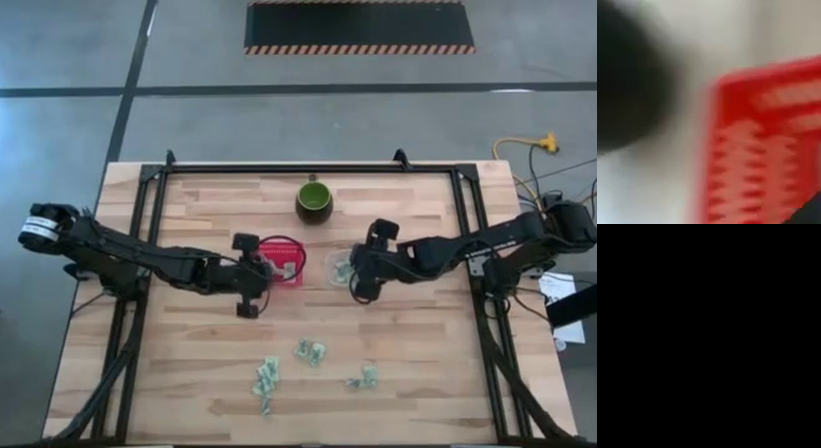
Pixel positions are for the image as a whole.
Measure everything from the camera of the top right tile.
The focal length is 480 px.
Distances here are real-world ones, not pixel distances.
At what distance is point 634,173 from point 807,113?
0.460 ft

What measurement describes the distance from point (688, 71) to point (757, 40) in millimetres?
53

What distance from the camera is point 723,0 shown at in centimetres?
32.1

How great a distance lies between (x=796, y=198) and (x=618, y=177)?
0.449 feet

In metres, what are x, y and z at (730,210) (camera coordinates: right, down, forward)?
(0.010, 0.042, 0.210)

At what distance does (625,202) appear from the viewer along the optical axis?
0.319 meters

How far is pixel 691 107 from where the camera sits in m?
0.309

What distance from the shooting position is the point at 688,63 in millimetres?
323

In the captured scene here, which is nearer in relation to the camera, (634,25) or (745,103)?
(745,103)

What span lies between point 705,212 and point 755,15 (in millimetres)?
143

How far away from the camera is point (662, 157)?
0.311m

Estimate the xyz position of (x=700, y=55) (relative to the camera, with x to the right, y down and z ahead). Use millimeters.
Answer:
(-4, -36, 319)

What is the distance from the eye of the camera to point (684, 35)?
0.335 meters

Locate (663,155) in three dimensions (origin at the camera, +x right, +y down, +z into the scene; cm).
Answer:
(-2.6, 2.7, 31.0)

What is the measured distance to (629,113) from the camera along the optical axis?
28.7cm

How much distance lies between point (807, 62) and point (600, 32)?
120 mm

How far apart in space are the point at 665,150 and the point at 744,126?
98 mm

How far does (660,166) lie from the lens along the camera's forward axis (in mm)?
309

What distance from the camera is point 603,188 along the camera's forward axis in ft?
1.103
